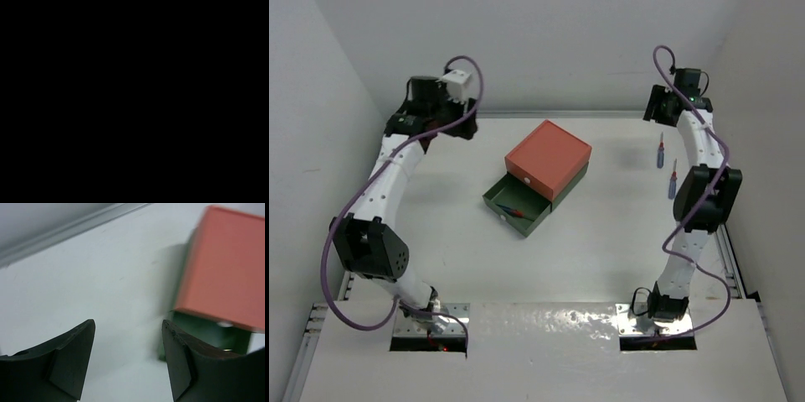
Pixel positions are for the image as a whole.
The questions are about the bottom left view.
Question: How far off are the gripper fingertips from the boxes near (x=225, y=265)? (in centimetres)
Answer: 24.0 cm

